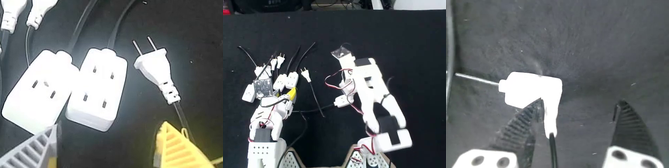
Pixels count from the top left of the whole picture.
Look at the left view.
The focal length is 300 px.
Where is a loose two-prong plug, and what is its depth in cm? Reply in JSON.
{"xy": [155, 69], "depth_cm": 21.3}
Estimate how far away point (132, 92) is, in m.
0.21
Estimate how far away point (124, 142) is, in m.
0.20
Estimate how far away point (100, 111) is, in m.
0.18
